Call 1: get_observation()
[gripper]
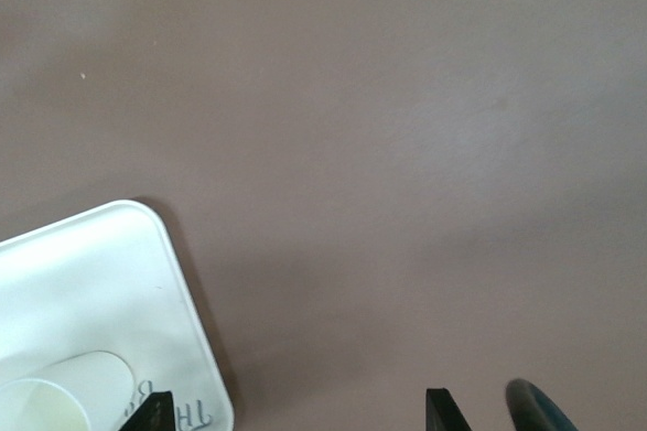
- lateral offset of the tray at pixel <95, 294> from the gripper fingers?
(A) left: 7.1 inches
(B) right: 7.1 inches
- (A)
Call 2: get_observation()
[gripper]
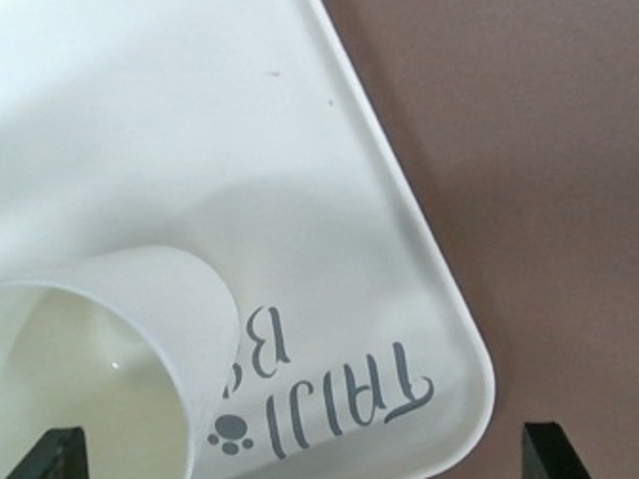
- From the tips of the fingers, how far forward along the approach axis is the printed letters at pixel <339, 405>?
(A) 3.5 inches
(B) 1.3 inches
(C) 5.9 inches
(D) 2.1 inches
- (A)
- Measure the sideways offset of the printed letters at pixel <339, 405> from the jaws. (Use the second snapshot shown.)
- Right: 0.3 inches
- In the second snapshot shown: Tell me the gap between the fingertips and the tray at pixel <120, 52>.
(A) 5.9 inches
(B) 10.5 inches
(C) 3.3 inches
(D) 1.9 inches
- (A)
